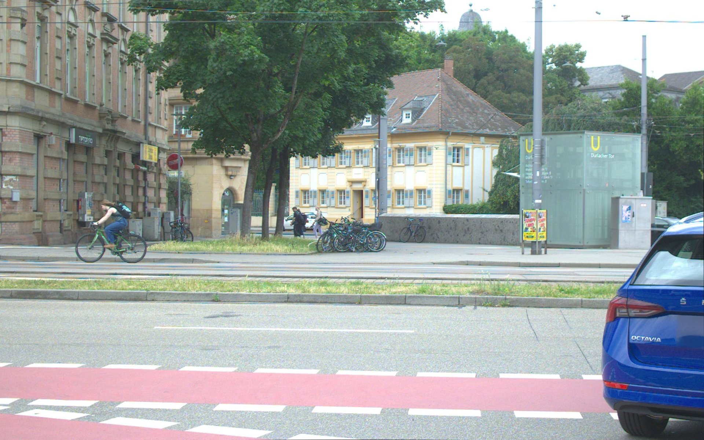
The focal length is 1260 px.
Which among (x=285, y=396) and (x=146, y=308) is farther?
(x=146, y=308)

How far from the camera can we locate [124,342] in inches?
511

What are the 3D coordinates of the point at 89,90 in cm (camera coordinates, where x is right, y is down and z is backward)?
(-913, -435, -4403)

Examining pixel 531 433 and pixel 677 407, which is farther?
pixel 531 433

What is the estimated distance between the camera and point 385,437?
319 inches

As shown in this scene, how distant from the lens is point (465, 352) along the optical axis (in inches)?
485

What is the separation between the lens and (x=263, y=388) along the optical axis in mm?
10165

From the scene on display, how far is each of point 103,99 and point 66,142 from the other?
20.7 feet

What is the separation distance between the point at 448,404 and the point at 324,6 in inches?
1036

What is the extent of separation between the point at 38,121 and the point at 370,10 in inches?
418

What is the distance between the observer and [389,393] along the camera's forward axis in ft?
32.2

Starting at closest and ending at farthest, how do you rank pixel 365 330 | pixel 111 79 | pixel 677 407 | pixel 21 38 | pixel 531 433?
pixel 677 407, pixel 531 433, pixel 365 330, pixel 21 38, pixel 111 79

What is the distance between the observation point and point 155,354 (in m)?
12.1

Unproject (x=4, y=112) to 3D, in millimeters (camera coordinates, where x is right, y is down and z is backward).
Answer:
(-10013, -2977, -36402)

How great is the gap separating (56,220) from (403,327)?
2745 centimetres

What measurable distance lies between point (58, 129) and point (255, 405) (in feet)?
106

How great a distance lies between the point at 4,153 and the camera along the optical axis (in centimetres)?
3679

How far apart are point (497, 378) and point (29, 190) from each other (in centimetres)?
2843

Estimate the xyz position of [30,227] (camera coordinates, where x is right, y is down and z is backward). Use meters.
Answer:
(-9.44, 0.37, -37.14)

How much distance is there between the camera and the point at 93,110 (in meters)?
44.8

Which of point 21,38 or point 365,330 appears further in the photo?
point 21,38

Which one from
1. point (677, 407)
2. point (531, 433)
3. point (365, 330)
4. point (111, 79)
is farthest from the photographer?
point (111, 79)

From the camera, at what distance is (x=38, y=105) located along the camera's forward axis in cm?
3763
